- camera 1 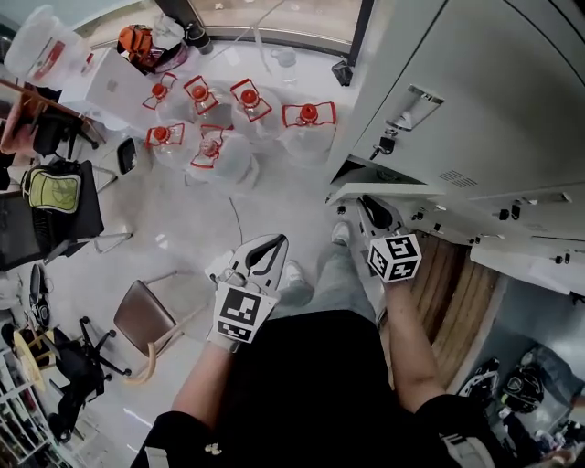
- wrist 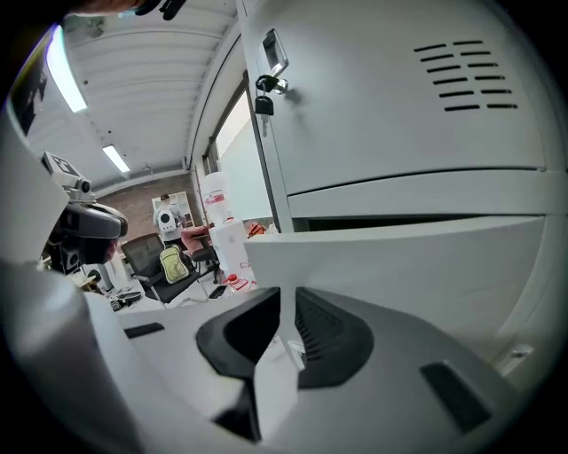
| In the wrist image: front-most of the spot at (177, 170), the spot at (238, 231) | the spot at (238, 231) |
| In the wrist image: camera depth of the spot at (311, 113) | 0.112m |
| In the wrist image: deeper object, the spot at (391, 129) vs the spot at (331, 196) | the spot at (331, 196) |
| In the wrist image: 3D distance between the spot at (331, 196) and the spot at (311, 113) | 0.089m |
